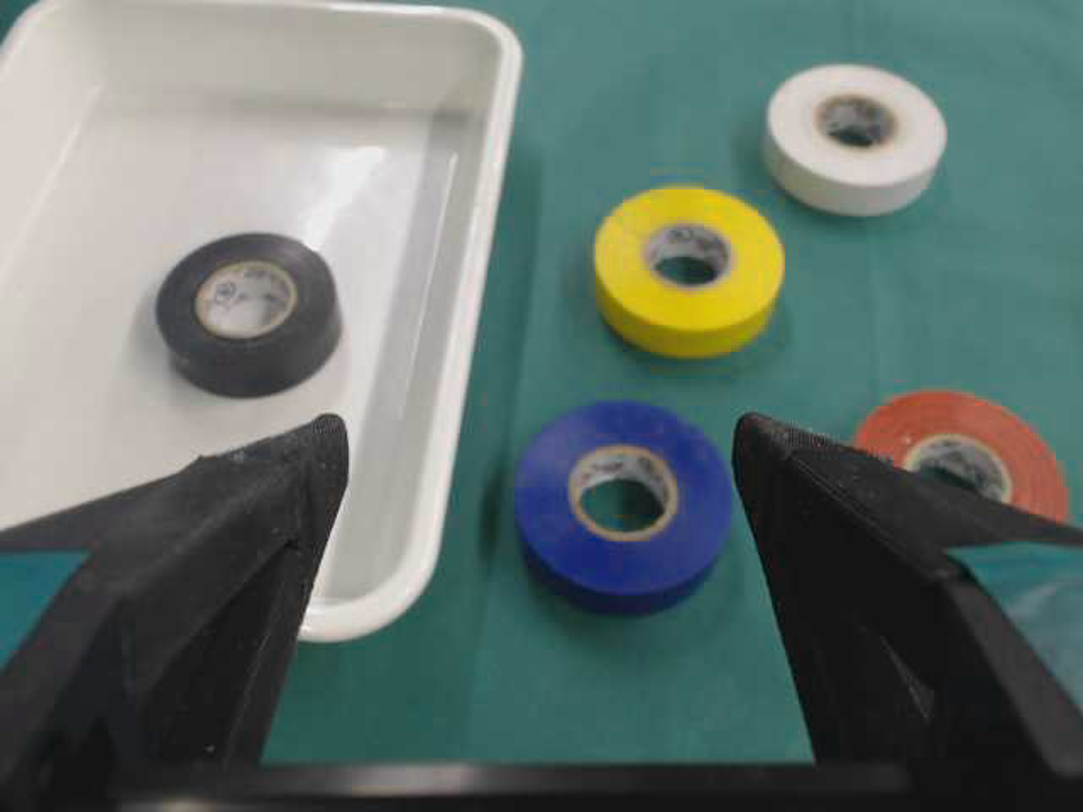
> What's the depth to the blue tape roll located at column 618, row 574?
The blue tape roll located at column 618, row 574 sits about 35.0 cm away.
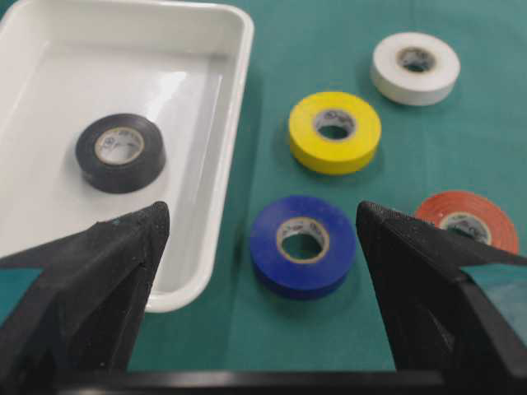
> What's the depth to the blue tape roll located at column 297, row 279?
The blue tape roll located at column 297, row 279 sits about 35.0 cm away.
